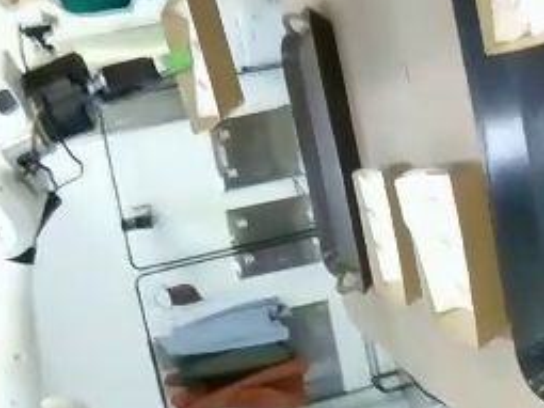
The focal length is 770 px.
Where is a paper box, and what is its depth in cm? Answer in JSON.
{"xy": [446, 210], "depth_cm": 64.3}
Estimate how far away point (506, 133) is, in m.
0.497
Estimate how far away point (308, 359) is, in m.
4.751
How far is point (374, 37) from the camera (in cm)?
79.5
